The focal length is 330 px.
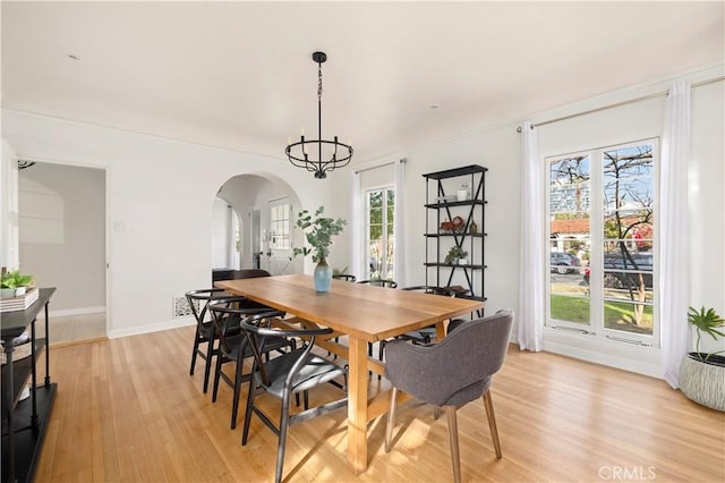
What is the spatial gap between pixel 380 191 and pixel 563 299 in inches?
128

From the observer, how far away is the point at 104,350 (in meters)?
3.72

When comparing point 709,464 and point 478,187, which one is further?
point 478,187

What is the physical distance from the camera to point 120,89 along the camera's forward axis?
313 cm

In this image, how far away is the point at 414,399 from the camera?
2520 mm

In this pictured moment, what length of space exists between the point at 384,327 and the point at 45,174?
20.5 ft

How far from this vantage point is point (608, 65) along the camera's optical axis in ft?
8.85

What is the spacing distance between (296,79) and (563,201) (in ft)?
9.93

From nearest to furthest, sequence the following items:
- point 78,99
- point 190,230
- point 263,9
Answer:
point 263,9 < point 78,99 < point 190,230

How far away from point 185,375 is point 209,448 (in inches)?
49.6

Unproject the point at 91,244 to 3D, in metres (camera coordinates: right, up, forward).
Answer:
(-4.53, -0.05, 5.55)

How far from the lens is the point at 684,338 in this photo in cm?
275

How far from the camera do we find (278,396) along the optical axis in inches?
68.6

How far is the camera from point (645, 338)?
310 cm

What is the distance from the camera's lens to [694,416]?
7.61 ft

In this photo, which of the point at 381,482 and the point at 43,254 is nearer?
the point at 381,482

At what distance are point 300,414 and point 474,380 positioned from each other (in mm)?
958

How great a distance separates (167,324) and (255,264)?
12.5 ft

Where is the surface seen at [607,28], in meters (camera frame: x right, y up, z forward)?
(1.65, 1.43, 2.24)

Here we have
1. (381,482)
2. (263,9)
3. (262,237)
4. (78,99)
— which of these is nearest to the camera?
(381,482)

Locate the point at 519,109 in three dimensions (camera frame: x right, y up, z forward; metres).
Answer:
(1.71, 1.44, 3.62)

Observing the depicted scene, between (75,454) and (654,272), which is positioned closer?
(75,454)

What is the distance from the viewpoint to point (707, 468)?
1796mm
